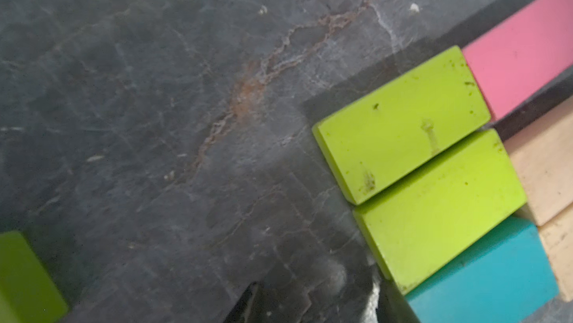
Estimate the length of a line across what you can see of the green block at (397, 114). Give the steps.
Physical span ≈ 2.9 cm
Edge pixels: (382, 86), (424, 162)
Apparent span = √((424 − 382)² + (162 − 86)²) = 87 px
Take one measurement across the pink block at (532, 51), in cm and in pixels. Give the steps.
Physical span ≈ 2.9 cm
Edge pixels: (509, 17), (551, 80)
Apparent span = √((551 − 509)² + (80 − 17)²) = 76 px
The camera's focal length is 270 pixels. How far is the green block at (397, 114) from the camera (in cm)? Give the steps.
Distance from the camera = focal length × physical span / apparent span = 270 × 2.9 / 87 = 9.0 cm
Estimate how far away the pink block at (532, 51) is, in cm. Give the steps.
Distance from the camera = focal length × physical span / apparent span = 270 × 2.9 / 76 = 10.3 cm
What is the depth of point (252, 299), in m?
0.085
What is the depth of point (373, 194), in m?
0.091
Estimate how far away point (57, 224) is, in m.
0.086
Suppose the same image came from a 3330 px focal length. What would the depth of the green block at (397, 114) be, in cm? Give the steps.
Distance from the camera = focal length × physical span / apparent span = 3330 × 2.9 / 87 = 111.0 cm
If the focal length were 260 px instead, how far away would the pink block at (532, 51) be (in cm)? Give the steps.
Distance from the camera = focal length × physical span / apparent span = 260 × 2.9 / 76 = 9.9 cm
